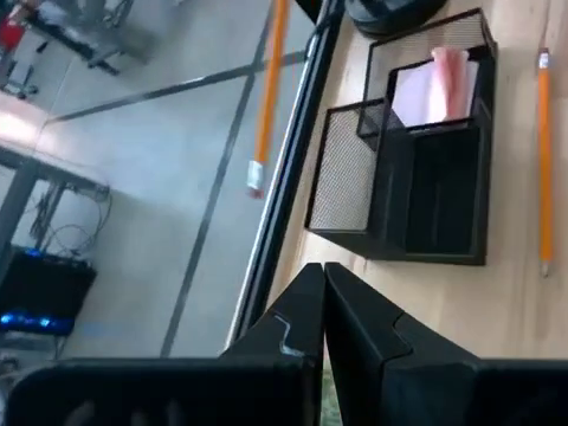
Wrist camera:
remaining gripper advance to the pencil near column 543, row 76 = 0.23 m
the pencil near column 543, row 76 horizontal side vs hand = right
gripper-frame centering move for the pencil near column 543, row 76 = 0.19 m right, 0.06 m up
